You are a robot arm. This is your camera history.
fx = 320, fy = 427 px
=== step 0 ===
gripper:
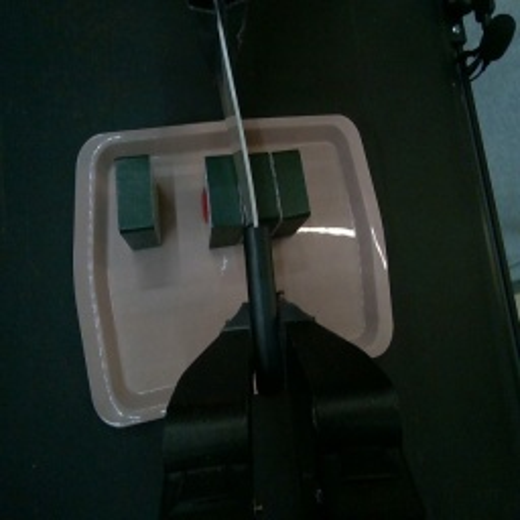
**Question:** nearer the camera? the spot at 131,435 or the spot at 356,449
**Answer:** the spot at 356,449

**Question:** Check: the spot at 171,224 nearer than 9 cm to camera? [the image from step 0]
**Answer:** no

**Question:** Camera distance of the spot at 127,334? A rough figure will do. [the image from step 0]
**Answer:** ~20 cm

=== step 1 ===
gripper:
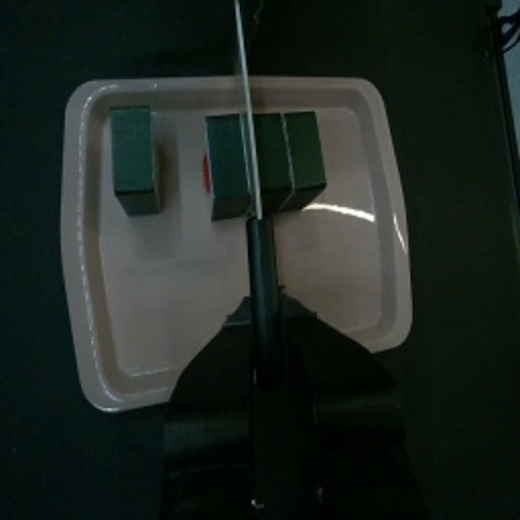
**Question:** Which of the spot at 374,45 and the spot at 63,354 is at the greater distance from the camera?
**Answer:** the spot at 374,45

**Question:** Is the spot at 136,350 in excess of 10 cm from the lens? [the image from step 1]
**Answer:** yes

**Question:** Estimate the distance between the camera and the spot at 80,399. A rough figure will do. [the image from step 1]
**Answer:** ~16 cm

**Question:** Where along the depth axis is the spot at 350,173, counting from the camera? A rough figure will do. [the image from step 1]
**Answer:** ~20 cm

